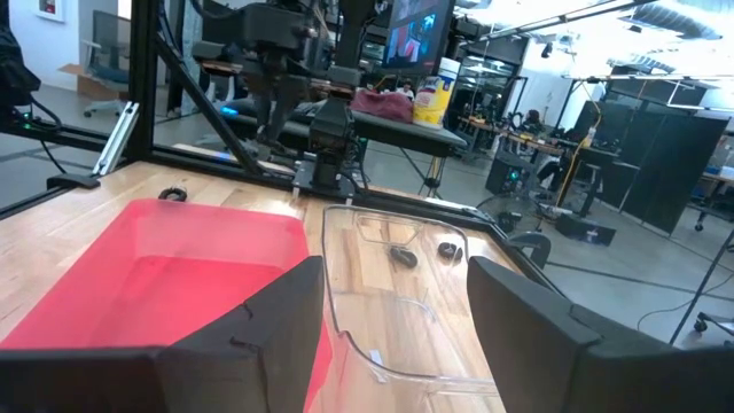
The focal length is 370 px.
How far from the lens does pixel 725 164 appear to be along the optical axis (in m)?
4.167

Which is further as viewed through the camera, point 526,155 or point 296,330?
point 526,155

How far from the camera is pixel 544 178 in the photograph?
4.547 meters

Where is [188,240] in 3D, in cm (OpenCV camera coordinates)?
(-20.6, 3.7, 43.2)

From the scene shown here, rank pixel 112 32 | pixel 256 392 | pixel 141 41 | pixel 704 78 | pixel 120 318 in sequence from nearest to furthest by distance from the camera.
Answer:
pixel 256 392 < pixel 120 318 < pixel 141 41 < pixel 112 32 < pixel 704 78

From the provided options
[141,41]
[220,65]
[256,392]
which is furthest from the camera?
[141,41]

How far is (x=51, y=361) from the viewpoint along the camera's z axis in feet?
0.113

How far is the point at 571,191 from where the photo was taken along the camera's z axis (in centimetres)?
449.7

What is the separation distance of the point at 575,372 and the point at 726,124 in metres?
5.493

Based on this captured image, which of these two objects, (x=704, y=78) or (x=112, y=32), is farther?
(x=704, y=78)

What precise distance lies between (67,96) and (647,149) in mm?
6580

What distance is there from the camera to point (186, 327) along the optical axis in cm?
33.8

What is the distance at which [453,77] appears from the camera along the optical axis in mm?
1158

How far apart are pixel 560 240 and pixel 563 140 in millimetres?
1298

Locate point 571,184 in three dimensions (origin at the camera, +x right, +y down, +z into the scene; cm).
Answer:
(247.4, -29.0, 444.9)

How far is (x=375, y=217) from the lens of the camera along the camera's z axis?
28.85 inches

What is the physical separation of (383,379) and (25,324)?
26.4 centimetres

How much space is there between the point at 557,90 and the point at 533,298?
5585 millimetres

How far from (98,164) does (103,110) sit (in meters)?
3.959

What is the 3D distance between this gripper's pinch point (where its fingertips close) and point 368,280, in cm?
39.9

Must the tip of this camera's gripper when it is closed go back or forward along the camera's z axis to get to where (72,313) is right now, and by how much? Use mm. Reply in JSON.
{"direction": "forward", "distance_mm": 172}

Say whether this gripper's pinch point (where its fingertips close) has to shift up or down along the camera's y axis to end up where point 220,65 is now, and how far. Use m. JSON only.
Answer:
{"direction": "up", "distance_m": 0.179}

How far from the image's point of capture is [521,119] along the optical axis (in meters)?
4.921

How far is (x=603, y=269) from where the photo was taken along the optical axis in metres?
3.380

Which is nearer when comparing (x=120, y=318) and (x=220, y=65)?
(x=120, y=318)

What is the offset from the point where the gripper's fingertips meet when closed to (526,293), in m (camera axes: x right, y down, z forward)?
(0.024, 0.000, -0.029)

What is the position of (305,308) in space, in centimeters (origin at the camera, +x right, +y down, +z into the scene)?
(-1.3, 2.2, 8.1)
